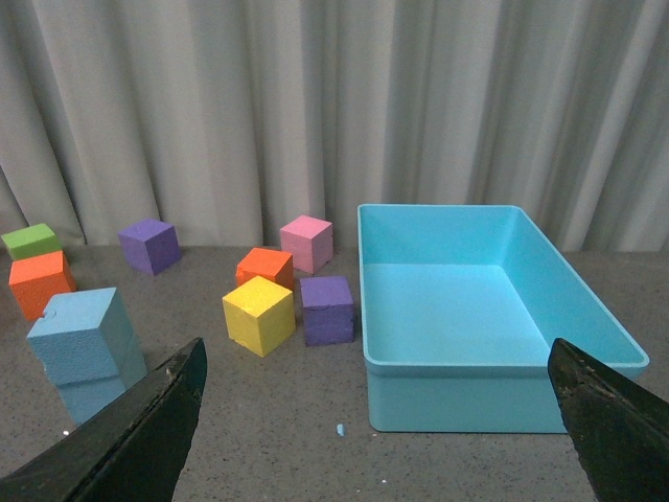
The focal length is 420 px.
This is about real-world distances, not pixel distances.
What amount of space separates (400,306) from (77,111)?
1.753 ft

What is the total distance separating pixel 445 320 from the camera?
54.1 centimetres

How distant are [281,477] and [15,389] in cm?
31.4

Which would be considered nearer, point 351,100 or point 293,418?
point 293,418

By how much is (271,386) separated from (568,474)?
0.290m

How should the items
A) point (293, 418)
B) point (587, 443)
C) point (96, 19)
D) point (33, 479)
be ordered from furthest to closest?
1. point (96, 19)
2. point (293, 418)
3. point (587, 443)
4. point (33, 479)

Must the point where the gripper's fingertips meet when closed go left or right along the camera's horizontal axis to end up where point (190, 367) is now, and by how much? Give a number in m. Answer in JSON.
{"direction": "left", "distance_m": 0.039}

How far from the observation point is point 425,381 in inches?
13.71

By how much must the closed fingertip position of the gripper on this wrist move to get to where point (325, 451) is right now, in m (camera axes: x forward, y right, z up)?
(0.280, -0.017, -0.157)

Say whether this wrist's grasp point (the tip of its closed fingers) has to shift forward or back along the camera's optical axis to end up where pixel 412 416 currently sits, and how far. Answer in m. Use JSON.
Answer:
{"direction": "forward", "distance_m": 0.277}

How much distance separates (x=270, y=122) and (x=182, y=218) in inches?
8.88

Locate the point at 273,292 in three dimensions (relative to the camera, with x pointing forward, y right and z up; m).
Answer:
(0.493, -0.073, -0.043)

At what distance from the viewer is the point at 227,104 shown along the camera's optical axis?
604 mm

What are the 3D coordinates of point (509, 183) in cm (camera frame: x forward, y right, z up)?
(70.5, 29.7, 12.3)

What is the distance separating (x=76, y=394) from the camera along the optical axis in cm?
38.7

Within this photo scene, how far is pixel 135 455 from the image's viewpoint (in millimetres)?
70

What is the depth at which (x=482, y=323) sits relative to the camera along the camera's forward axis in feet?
1.754

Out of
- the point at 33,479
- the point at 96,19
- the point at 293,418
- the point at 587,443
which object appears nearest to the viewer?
the point at 33,479

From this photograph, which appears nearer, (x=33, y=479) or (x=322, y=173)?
(x=33, y=479)

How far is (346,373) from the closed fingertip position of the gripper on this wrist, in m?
0.378

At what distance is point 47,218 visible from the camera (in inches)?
27.03

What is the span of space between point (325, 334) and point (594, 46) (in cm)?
55.7

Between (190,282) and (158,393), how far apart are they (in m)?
0.575

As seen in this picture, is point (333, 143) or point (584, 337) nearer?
point (584, 337)

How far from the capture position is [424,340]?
20.02 inches

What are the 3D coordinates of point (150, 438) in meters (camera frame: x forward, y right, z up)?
(0.074, -0.033, -0.033)

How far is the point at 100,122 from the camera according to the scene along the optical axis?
0.605m
